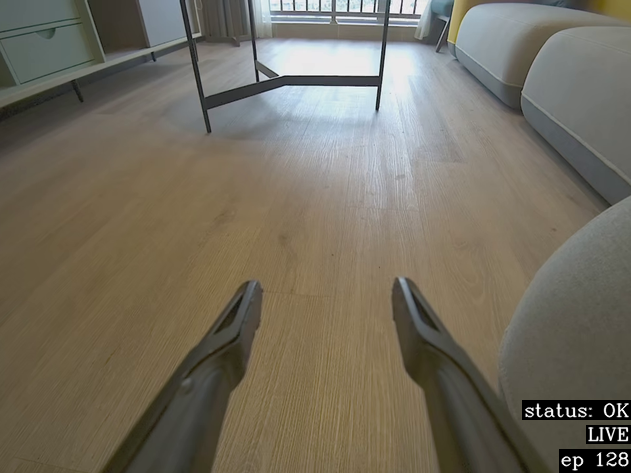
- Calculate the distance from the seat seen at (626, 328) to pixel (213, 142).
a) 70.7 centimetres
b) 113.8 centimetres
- b
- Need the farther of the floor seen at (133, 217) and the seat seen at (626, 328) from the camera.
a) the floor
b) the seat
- a
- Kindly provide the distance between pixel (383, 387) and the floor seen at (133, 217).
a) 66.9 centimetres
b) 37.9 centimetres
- a
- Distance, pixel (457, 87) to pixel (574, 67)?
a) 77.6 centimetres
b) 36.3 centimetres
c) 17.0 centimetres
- a
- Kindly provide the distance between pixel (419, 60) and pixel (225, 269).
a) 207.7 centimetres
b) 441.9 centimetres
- a
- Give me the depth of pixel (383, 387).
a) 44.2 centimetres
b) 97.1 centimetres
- a
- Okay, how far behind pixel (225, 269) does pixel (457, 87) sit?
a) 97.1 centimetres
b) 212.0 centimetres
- a
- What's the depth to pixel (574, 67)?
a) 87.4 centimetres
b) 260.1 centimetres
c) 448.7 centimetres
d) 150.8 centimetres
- a
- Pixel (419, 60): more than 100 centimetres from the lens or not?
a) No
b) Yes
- b
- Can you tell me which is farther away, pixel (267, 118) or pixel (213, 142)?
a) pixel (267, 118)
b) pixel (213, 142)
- a
